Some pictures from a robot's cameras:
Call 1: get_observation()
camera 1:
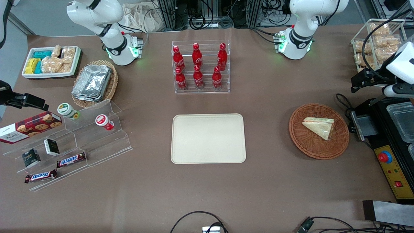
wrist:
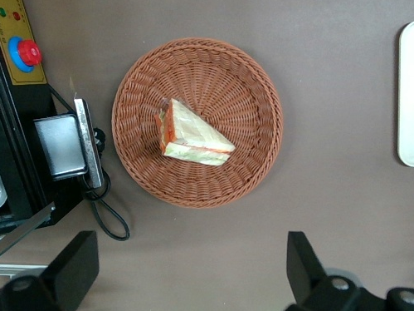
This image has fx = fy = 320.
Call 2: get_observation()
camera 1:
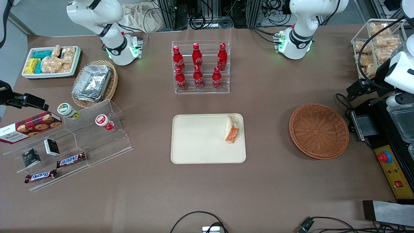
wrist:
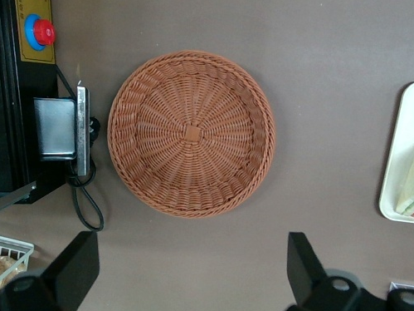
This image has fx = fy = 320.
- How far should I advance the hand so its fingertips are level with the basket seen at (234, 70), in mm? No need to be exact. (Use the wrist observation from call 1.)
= 416
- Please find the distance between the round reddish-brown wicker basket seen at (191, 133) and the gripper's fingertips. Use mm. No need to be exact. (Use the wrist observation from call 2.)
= 436
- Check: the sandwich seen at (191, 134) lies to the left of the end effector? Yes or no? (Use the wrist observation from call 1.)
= Yes
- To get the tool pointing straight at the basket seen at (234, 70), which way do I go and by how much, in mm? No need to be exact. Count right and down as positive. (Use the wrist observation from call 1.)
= 40, -92
